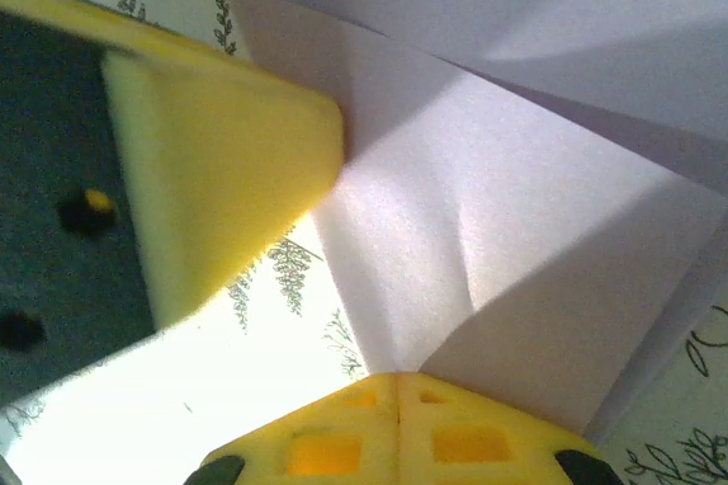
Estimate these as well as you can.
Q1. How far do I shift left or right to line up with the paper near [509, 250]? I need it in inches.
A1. right 0.7

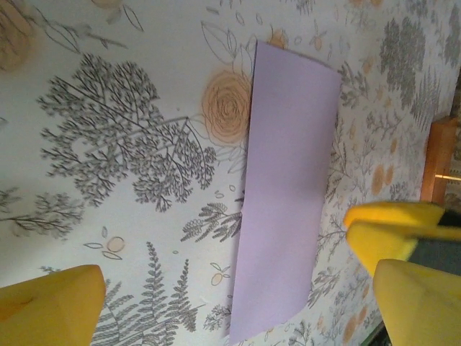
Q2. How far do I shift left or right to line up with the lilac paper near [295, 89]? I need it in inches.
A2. right 1.6

